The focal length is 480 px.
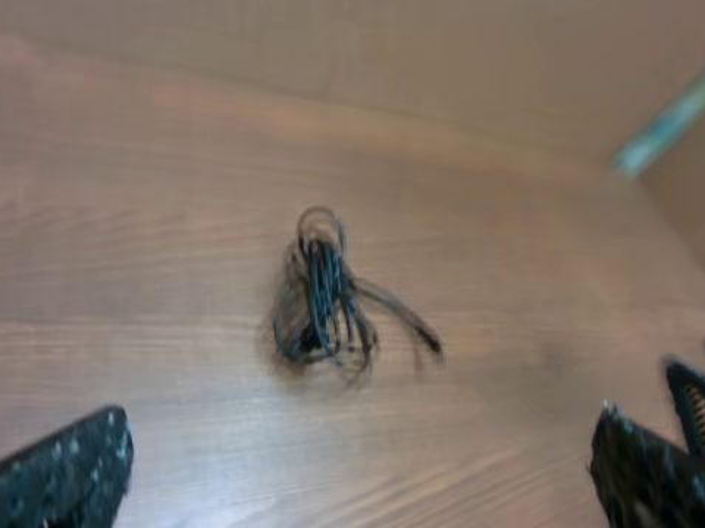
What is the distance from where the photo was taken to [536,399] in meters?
0.537

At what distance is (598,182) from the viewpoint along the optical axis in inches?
37.23

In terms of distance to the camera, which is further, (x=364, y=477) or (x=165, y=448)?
(x=364, y=477)

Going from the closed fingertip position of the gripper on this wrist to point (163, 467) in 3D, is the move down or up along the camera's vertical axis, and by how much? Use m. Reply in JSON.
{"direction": "down", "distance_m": 0.116}

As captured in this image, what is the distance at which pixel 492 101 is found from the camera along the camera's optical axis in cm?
80.6

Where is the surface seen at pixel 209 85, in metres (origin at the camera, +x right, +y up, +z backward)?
(-0.188, 0.235, -0.633)

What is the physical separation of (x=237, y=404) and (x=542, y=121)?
756mm

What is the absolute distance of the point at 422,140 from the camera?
76.5 cm

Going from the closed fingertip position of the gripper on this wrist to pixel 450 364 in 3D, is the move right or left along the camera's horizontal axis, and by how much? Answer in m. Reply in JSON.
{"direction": "right", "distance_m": 0.105}

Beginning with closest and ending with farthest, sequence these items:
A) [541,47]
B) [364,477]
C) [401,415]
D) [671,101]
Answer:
[364,477]
[401,415]
[541,47]
[671,101]

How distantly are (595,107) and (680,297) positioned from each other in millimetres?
377

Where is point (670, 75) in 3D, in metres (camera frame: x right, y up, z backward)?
(0.590, 0.350, -0.859)

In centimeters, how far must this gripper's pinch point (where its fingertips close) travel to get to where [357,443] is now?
35.2

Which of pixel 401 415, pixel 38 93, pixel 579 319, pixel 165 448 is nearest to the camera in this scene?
pixel 165 448

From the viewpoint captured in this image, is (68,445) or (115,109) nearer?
(68,445)

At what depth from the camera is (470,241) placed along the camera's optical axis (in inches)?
26.01

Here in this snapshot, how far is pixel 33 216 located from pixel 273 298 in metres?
0.225

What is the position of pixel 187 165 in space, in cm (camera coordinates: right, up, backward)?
(-18.3, 11.0, -53.6)

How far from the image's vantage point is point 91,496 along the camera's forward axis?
84 millimetres

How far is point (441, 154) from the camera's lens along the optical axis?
764 mm

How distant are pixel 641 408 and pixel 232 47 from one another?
27.79 inches

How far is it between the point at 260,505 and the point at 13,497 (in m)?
0.336

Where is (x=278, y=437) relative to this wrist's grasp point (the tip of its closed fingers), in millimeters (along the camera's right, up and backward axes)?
(-63, -111, -304)

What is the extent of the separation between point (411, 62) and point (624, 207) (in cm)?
53.9

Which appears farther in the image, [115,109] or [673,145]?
[673,145]

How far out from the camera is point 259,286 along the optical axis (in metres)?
0.479

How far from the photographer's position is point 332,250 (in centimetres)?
42.2
